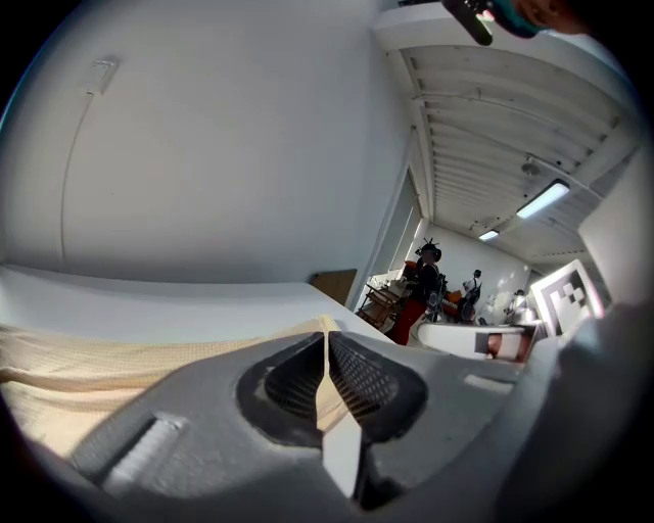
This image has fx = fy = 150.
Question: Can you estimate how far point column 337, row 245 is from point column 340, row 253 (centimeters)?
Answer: 9.0 cm

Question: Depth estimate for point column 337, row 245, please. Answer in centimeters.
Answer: 100.8 cm

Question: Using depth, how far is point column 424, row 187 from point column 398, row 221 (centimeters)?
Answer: 96.8 cm

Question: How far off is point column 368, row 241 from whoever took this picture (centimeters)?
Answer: 135.8 cm

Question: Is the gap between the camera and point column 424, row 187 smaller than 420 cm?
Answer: yep

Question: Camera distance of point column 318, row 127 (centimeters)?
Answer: 55.0 cm

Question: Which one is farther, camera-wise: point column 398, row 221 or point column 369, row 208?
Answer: point column 398, row 221

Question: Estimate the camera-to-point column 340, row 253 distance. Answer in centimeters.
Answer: 107.6 cm

